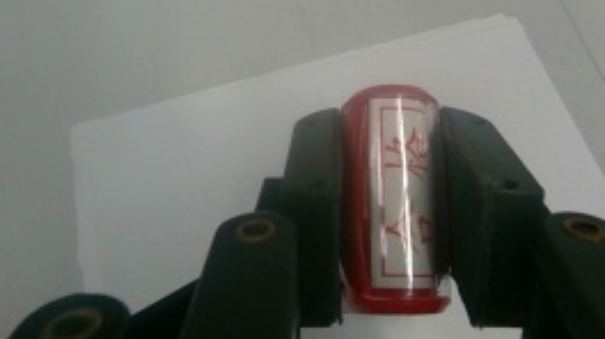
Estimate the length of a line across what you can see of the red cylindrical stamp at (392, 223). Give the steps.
Actual size ≈ 4.1 cm
Edges: (385, 85), (397, 311)
Apparent size = √((397 − 385)² + (311 − 85)²) = 226 px
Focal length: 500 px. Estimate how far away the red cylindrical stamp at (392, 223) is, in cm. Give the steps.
Distance = focal length × actual size / apparent size = 500 × 4.1 / 226 = 9.1 cm
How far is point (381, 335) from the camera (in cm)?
13.5
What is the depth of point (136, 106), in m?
0.154
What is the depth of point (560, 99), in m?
0.164
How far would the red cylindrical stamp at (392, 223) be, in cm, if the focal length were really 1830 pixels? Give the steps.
Distance = focal length × actual size / apparent size = 1830 × 4.1 / 226 = 33.2 cm
